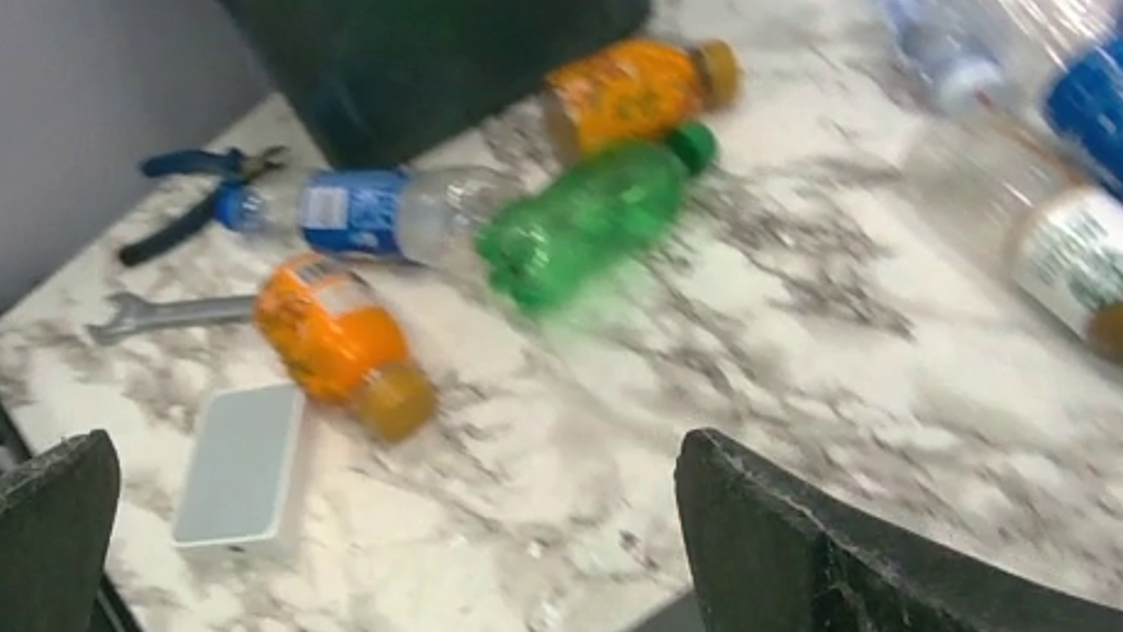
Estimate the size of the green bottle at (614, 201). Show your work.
True size ≈ 16.0 cm
Endpoints: (490, 282), (713, 138)
Apparent size = sqrt((713 - 490)^2 + (282 - 138)^2) = 265 px
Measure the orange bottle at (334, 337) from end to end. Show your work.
True size ≈ 12.1 cm
Endpoints: (279, 270), (412, 432)
Apparent size = sqrt((412 - 279)^2 + (432 - 270)^2) = 210 px
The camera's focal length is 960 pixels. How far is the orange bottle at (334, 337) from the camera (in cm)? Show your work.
Distance = focal length * true size / apparent size = 960 * 12.1 / 210 = 55.3 cm
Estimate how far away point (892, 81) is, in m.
0.57
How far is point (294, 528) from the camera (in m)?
0.52
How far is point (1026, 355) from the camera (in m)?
0.44
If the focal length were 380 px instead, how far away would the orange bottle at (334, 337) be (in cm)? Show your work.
Distance = focal length * true size / apparent size = 380 * 12.1 / 210 = 21.9 cm
